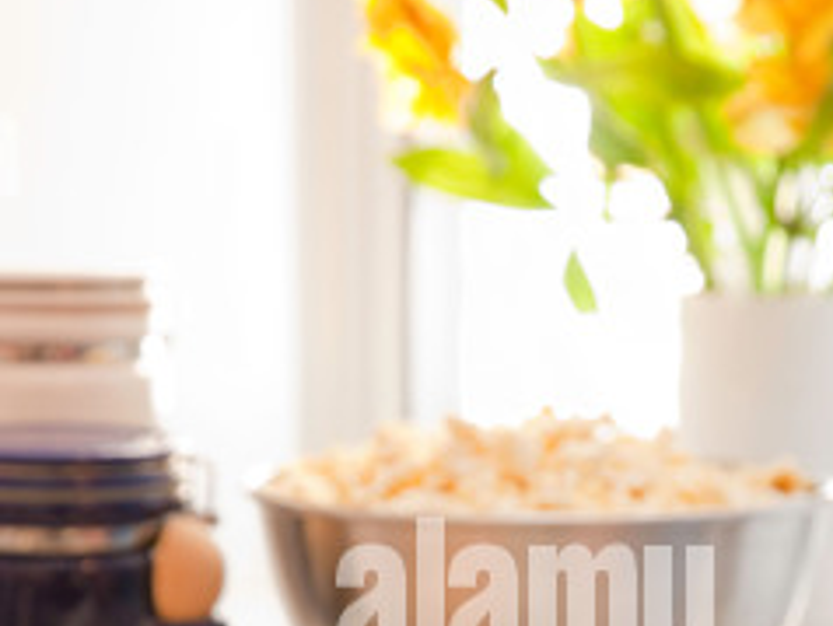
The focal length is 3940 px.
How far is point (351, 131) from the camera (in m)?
2.685
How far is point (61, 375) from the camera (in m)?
1.979
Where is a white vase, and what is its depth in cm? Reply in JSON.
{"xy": [792, 417], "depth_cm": 217.6}
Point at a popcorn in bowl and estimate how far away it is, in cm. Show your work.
Location: (530, 473)
Edge pixels: (278, 473), (810, 487)
Size in pixels = sqrt((810 - 278)^2 + (487 - 473)^2) = 532 px
True size: about 25.9 cm
Depth = focal length * true size / size in pixels = 3940 * 25.9 / 532 = 191.8 cm
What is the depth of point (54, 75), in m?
2.251
